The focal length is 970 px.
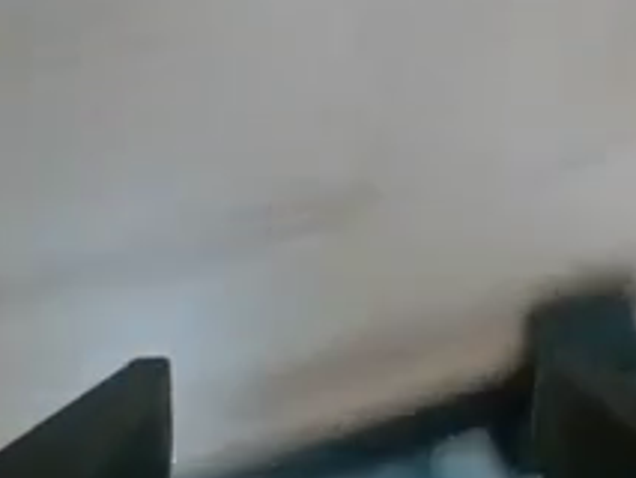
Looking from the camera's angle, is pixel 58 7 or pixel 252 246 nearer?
pixel 58 7

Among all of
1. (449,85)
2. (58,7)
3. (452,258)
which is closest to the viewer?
(58,7)

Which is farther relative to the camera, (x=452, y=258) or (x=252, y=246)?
(x=452, y=258)

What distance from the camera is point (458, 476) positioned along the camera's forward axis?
0.809 feet

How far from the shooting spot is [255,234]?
0.586ft

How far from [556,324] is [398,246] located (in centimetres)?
5.1

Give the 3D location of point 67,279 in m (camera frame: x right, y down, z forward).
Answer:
(-0.044, 0.007, 0.167)

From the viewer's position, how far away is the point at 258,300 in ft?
0.618

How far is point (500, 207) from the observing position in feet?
0.657

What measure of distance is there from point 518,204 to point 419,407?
0.181 feet

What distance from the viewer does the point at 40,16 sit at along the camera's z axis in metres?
0.139

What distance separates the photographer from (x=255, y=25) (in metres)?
0.154

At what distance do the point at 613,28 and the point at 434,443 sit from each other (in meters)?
0.106

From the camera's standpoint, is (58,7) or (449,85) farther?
(449,85)

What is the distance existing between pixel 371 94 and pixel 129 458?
0.336 feet

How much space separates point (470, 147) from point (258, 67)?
50mm

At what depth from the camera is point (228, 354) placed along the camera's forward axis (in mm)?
193

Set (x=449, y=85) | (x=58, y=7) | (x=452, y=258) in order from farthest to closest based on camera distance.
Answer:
(x=452, y=258) > (x=449, y=85) > (x=58, y=7)

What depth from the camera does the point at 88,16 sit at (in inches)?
5.60

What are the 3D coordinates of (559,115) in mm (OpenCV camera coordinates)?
(48, -25, 193)

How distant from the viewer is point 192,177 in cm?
16.6

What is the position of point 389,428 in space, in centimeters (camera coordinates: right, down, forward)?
(1.6, 4.4, 22.7)
